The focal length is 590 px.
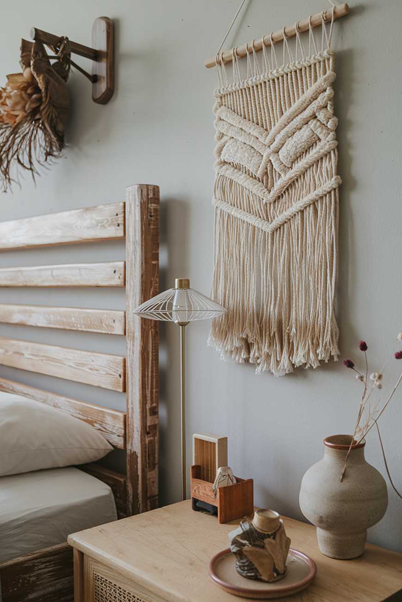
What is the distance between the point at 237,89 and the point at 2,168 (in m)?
1.36

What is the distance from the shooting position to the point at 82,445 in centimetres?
183

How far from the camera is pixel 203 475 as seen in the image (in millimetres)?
1557

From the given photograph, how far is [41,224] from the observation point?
220 centimetres

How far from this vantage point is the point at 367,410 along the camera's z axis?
1.29 m

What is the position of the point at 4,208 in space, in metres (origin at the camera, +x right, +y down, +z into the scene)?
(-0.88, -0.42, 2.67)

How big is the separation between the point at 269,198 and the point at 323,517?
0.75 m

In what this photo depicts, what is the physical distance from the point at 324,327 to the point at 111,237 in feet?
2.66

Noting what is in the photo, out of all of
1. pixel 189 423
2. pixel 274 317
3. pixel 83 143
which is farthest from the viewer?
pixel 83 143

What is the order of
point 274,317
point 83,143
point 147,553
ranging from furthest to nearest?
1. point 83,143
2. point 274,317
3. point 147,553

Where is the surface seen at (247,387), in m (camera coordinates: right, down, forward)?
(0.12, 0.23, 1.57)

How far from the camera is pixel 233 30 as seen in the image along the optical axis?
5.24 feet

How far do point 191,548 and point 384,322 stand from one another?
639mm

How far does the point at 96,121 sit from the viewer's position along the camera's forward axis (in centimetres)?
207

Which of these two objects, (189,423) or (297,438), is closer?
(297,438)

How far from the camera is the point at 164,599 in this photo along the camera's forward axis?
109cm

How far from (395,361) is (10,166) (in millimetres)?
1920

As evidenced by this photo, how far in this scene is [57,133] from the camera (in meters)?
2.14

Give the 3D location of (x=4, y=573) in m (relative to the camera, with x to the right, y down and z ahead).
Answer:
(-0.47, 0.66, 1.42)

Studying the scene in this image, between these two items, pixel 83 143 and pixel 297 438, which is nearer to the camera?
pixel 297 438

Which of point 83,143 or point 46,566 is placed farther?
point 83,143

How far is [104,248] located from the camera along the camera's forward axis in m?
2.03

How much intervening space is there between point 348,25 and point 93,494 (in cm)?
138
